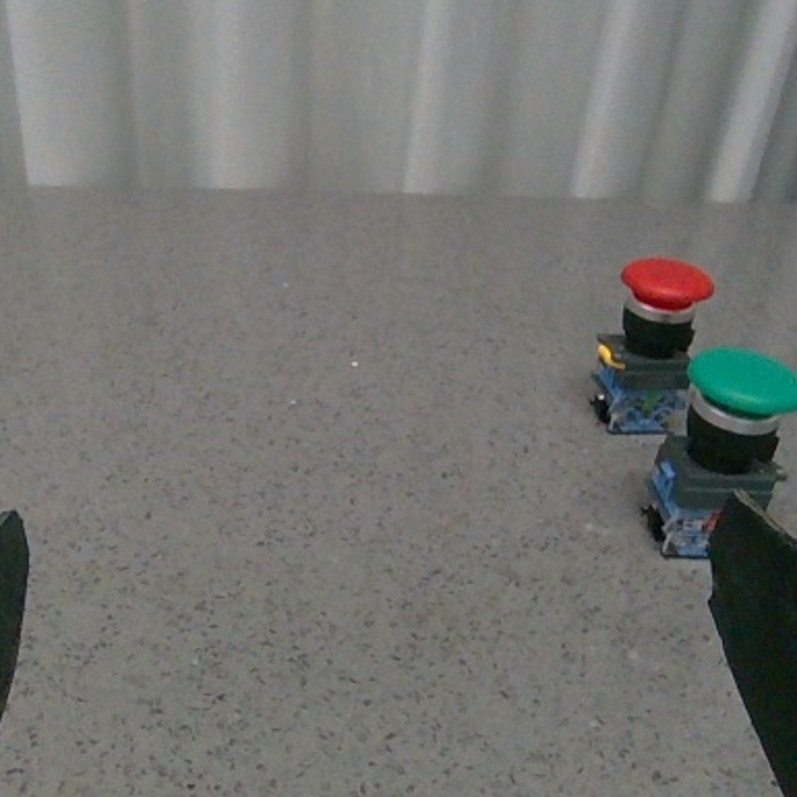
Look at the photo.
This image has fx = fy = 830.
Find the depth of the red-capped pushbutton at pixel (x=673, y=284). No need to be exact. Don't use digits.
Answer: thirty-five centimetres
What depth would a depth sensor at the camera report for the green-capped pushbutton at pixel (x=746, y=381)? No need to be exact. Don't use digits.
Answer: twenty-eight centimetres
The gripper must shift which way to line up with the red-capped pushbutton at pixel (x=673, y=284), left or right?
Answer: right
what sideways move puts the gripper in line with the green-capped pushbutton at pixel (x=746, y=381)? No need to be exact. Don't use digits.
Answer: right fifteen centimetres
